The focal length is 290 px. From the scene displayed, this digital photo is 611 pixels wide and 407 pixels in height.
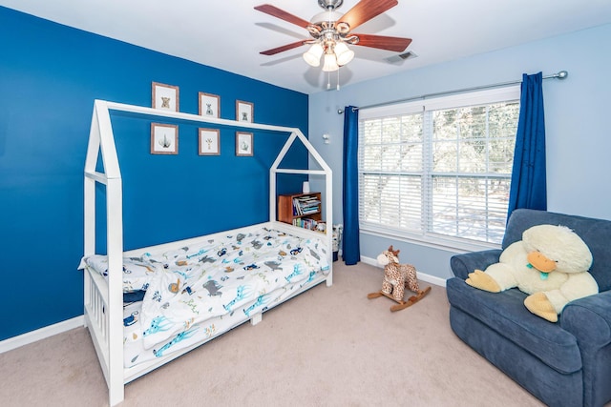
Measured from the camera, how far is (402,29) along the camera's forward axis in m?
2.24

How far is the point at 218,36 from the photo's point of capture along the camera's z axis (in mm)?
2393

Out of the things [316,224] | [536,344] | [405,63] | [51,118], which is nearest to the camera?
[536,344]

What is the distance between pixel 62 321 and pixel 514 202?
396cm

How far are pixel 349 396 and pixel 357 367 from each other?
0.25 metres

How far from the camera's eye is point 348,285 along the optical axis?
3193 millimetres

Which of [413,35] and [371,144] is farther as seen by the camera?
[371,144]

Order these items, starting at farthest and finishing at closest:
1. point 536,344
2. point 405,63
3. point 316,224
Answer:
point 316,224
point 405,63
point 536,344

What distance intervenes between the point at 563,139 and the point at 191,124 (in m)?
3.42

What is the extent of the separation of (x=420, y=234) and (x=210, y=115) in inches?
109

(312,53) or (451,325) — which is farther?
(451,325)

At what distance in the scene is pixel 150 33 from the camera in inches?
92.7

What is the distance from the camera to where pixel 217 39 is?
2.45 metres

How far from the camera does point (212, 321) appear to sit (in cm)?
207

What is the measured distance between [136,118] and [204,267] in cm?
149

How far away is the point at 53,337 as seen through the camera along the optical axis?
2.25m

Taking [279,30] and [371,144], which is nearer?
[279,30]

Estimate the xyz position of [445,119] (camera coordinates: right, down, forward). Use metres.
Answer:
(1.51, -0.91, 3.09)

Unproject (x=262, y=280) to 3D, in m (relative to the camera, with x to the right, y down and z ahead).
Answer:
(-0.36, 0.64, 2.36)

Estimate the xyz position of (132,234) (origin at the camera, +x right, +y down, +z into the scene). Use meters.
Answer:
(-1.60, 0.29, 2.64)

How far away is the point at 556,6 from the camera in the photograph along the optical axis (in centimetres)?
195

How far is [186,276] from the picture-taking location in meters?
2.38

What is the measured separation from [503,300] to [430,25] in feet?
6.78
